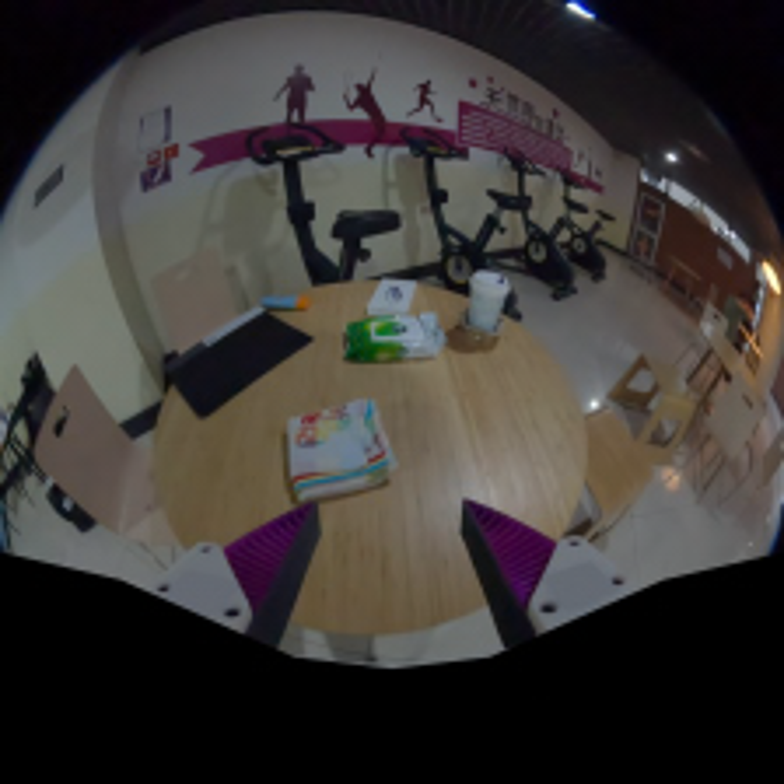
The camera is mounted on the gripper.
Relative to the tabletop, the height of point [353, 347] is 2.0 centimeters.
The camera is 41.5 centimeters above the tabletop.
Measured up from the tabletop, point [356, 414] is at 4.5 centimeters.
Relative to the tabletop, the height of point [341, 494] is 0.0 centimeters.
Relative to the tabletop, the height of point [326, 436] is 3.8 centimeters.
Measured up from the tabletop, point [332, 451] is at 3.5 centimeters.
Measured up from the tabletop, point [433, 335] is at 4.0 centimeters.
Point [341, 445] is 3.5 centimeters above the tabletop.
